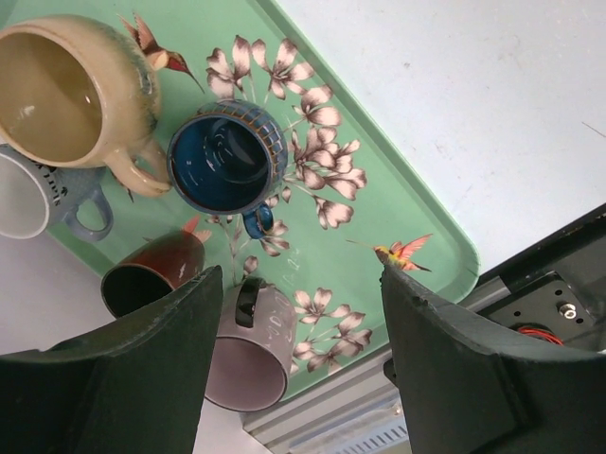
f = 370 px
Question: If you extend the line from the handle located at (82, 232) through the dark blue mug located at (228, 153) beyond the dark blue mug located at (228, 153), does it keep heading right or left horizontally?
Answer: right

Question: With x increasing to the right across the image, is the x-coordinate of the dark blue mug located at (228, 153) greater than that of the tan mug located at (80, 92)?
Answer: yes

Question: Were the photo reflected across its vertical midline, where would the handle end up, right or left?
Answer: right

